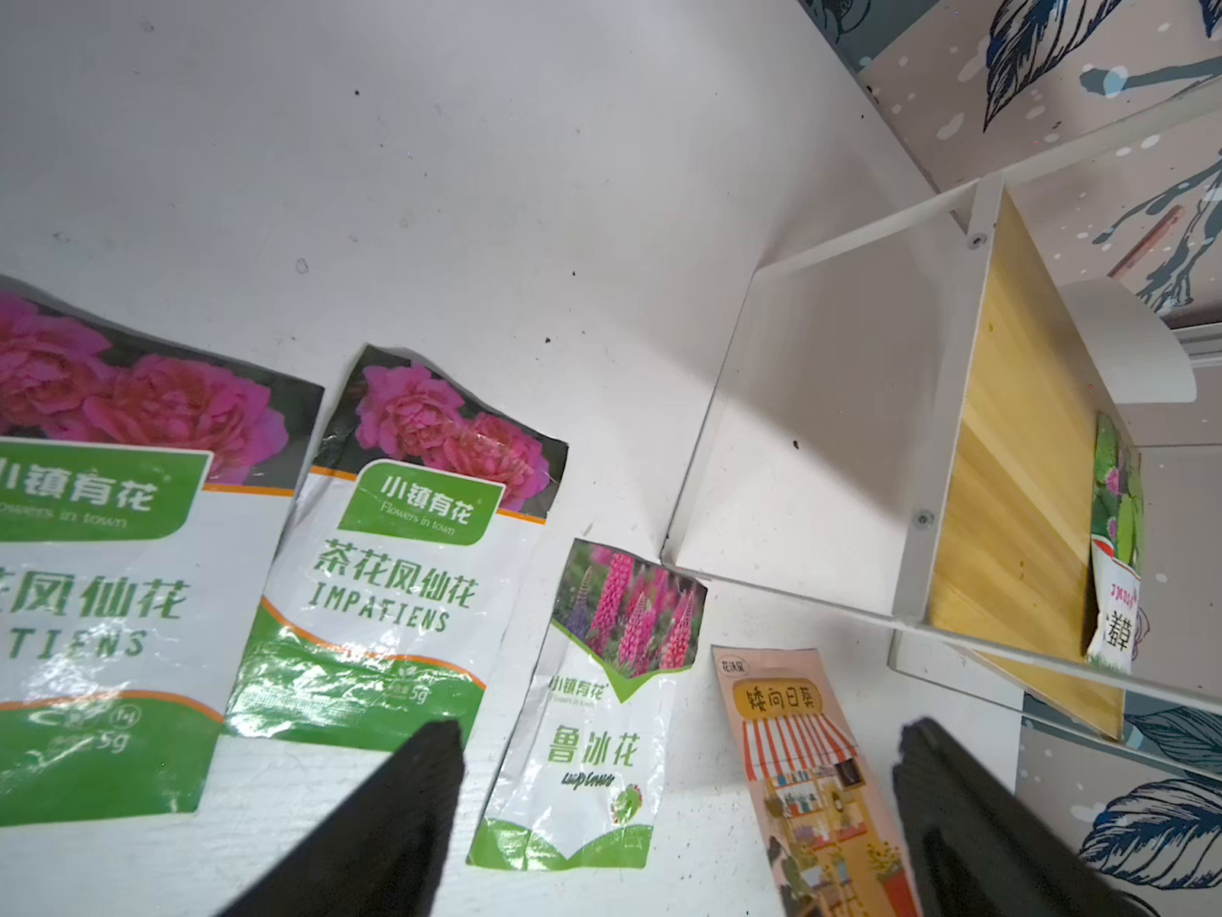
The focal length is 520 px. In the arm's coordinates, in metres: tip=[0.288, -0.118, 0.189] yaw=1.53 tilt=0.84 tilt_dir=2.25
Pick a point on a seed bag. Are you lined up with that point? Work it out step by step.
Seed bag: pixel (131, 447)
Going straight down, the gripper lands at: (430, 584)
Gap right in the picture ≈ -0.093 m
Gap up in the picture ≈ 0.054 m
Picture right, in the arm's axes = (cos(yaw), sin(yaw)) = (cos(1.53), sin(1.53)) = (0.041, 0.999)
Picture up, in the arm's axes = (-sin(yaw), cos(yaw)) = (-0.999, 0.041)
Move = gap right × picture right + gap up × picture up = -0.093 × (0.041, 0.999) + 0.054 × (-0.999, 0.041) = (-0.058, -0.091) m
Goal = tip + move = (0.288, -0.118) + (-0.058, -0.091) = (0.230, -0.209) m
Length of the move = √((-0.058)² + (-0.091)²) = 0.108 m
Lined up (within 0.02 m)? 0.108 ≥ 0.02, so no
